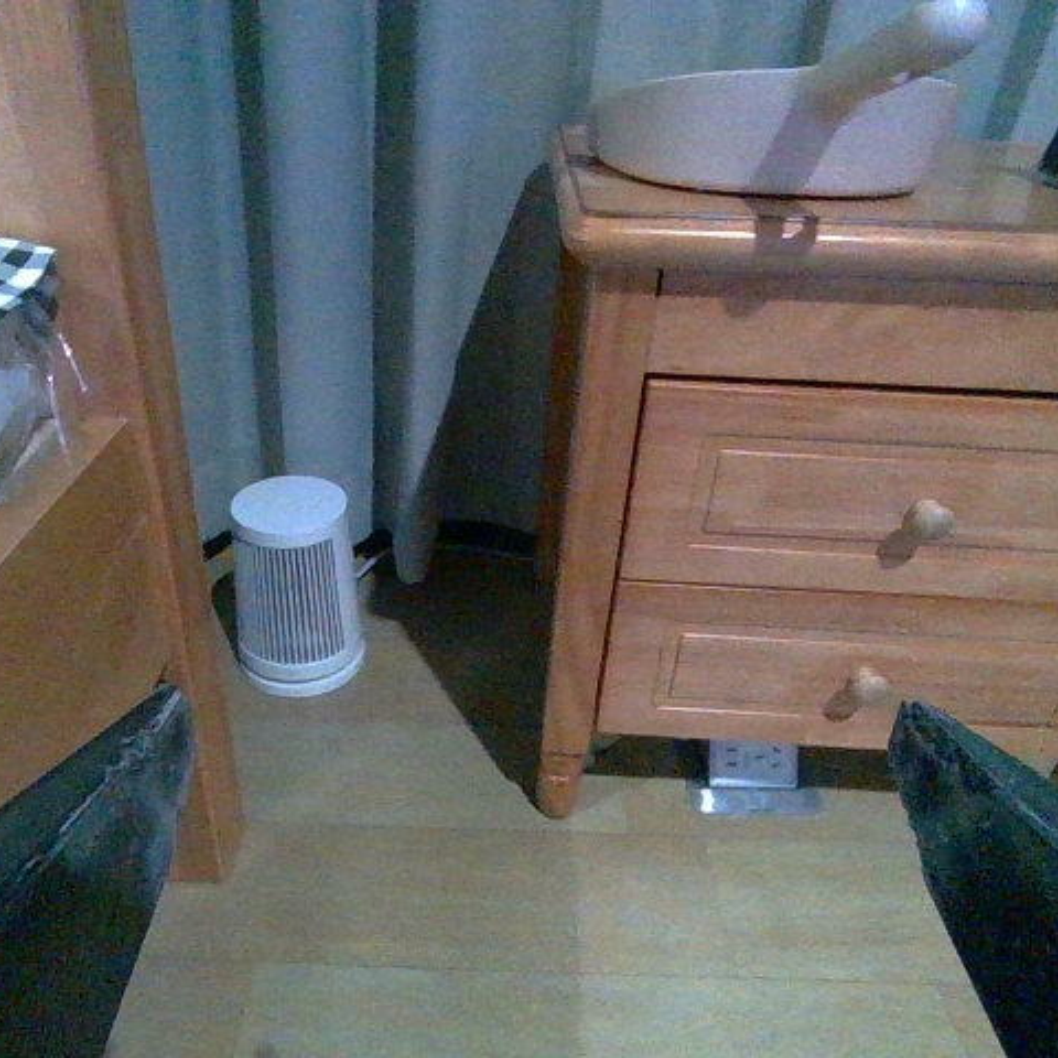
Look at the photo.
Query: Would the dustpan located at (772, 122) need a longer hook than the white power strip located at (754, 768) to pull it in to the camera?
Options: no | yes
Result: no
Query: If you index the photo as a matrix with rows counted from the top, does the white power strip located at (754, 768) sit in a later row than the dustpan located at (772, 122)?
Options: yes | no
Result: yes
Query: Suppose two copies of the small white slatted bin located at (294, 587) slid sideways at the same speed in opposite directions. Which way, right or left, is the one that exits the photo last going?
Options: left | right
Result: right
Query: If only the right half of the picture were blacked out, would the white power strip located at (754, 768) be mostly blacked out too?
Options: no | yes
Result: yes
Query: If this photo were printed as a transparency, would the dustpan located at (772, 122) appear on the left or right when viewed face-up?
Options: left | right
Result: right
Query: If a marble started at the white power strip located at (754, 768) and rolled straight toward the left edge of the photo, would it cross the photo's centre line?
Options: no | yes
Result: yes
